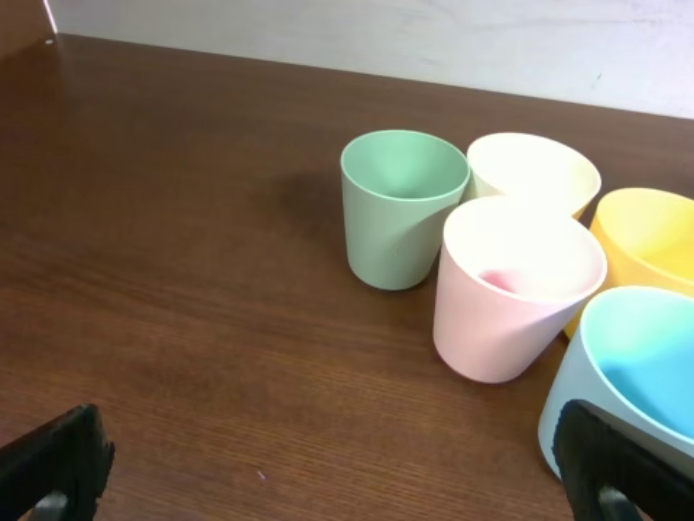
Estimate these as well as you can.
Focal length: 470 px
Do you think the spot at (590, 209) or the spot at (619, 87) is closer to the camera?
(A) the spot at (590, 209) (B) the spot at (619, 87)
(A)
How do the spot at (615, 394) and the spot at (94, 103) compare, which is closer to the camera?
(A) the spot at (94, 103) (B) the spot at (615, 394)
(B)
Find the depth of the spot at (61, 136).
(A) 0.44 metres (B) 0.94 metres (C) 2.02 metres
(A)
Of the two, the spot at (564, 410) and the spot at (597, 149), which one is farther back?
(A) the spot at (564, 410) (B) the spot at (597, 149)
(B)
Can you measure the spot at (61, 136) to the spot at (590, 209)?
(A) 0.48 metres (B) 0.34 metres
(A)
